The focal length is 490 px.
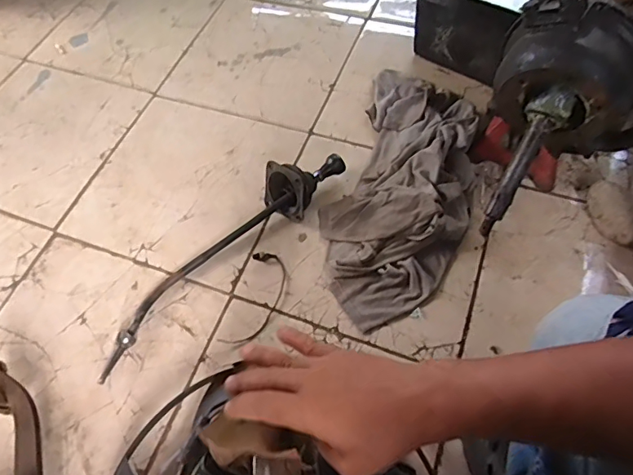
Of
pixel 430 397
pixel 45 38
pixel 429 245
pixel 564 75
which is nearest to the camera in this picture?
pixel 430 397

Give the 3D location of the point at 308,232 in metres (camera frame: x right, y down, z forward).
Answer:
(-0.016, -0.011, 0.946)

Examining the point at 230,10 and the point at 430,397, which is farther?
the point at 230,10

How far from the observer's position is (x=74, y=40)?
1.213 meters

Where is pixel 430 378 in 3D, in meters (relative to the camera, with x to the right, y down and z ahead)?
(0.079, 0.097, 0.353)

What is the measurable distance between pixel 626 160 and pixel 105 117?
108.1 centimetres

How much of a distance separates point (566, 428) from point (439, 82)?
949 mm

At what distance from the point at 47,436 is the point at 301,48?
94.6 centimetres

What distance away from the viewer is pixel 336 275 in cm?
89.8

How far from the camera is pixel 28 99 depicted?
44.36 inches

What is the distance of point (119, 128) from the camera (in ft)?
3.566

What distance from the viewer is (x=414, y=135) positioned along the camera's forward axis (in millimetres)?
991

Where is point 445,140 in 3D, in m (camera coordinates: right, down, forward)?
(0.244, -0.184, 0.936)

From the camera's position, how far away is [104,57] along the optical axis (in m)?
1.187

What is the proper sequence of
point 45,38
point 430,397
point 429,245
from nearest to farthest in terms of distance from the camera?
point 430,397
point 429,245
point 45,38

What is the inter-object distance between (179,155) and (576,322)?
32.94 inches

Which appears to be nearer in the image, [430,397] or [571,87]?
[430,397]

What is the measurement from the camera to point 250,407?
38.2 cm

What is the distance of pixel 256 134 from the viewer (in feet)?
3.487

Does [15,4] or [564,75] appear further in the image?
[15,4]

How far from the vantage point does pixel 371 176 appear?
3.230 ft

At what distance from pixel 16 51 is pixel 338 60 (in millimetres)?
824

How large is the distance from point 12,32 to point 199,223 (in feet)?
2.674
